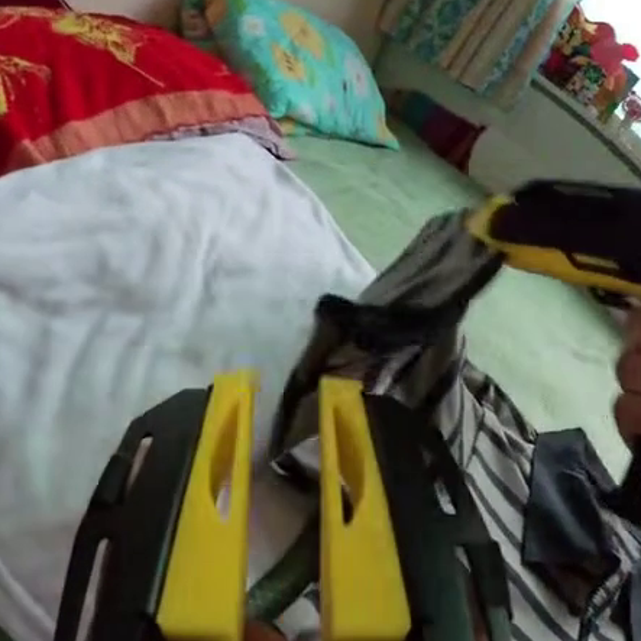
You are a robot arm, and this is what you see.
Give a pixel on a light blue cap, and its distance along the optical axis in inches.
No light blue cap in view
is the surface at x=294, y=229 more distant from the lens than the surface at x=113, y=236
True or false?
True
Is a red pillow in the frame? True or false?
True
